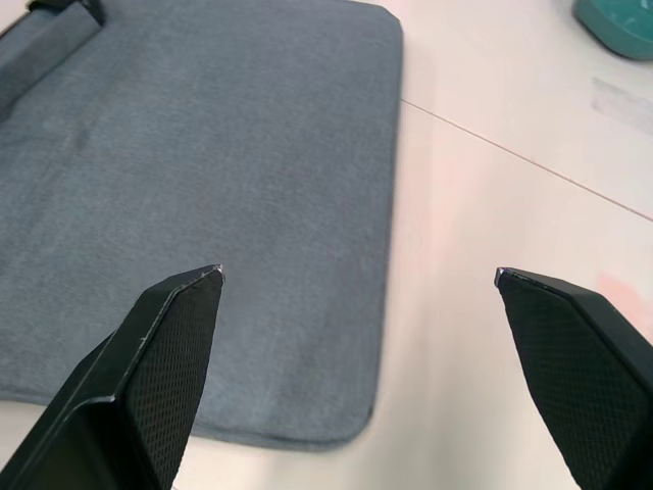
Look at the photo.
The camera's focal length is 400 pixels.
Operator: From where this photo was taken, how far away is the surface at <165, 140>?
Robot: The surface at <165, 140> lies at roughly 25.1 centimetres from the camera.
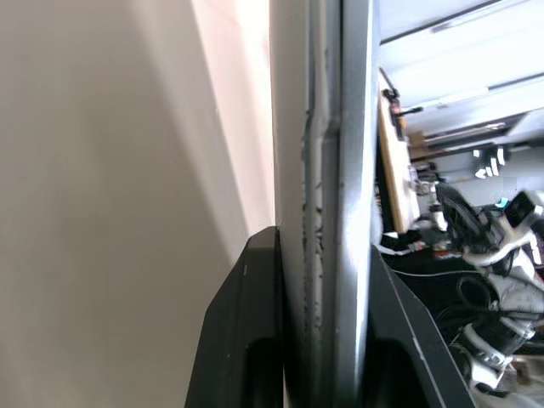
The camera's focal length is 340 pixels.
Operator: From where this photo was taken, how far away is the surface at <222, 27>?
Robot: The surface at <222, 27> lies at roughly 30.9 centimetres from the camera.
